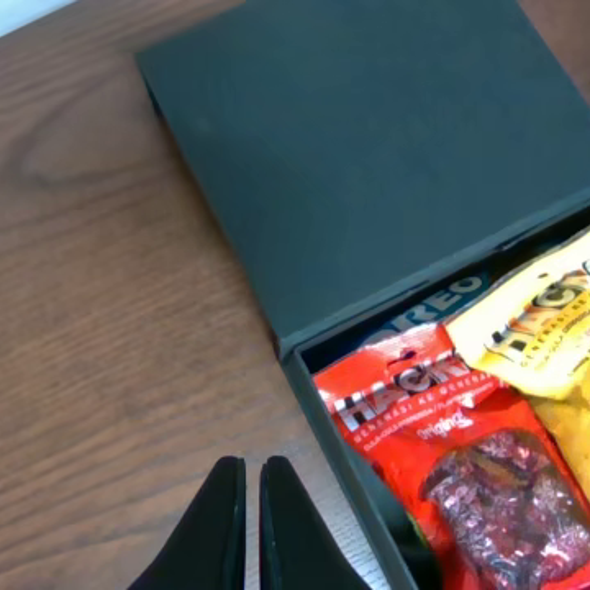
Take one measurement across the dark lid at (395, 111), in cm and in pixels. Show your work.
Actual size ≈ 19.8 cm
Edges: (212, 205), (540, 38)
Size in the image = √((540 − 212)² + (205 − 38)²) = 368 px
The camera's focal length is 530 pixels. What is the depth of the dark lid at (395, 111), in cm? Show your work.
Distance from the camera = focal length × actual size ÷ size in the image = 530 × 19.8 ÷ 368 = 28.5 cm
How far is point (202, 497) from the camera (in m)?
0.08
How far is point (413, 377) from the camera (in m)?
0.29
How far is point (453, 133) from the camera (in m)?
0.27
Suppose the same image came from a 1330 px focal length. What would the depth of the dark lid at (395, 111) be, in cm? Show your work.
Distance from the camera = focal length × actual size ÷ size in the image = 1330 × 19.8 ÷ 368 = 71.6 cm
